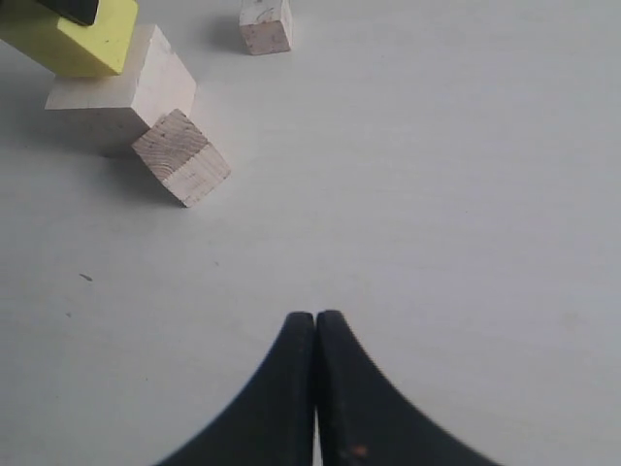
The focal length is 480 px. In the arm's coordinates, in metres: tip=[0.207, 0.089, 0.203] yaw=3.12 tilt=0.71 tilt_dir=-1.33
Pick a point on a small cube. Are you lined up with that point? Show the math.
Small cube: at (266, 21)
Where the gripper would land, going straight down: (376, 367)
Error right in the picture ≈ -0.083 m
Error up in the picture ≈ 0.285 m
Picture right, in the arm's axes = (cos(yaw), sin(yaw)) = (cos(3.12), sin(3.12)) = (-1.000, 0.022)
Picture up, in the arm's axes = (-sin(yaw), cos(yaw)) = (-0.022, -1.000)
Move = error right × picture right + error up × picture up = -0.083 × (-1.000, 0.022) + 0.285 × (-0.022, -1.000) = (0.077, -0.287) m
Target = tip + move = (0.207, 0.089) + (0.077, -0.287) = (0.284, -0.198) m
Distance to move = √(0.077² + (-0.287)²) = 0.297 m
Lined up (within 0.02 m)? 0.297 ≥ 0.02, so no
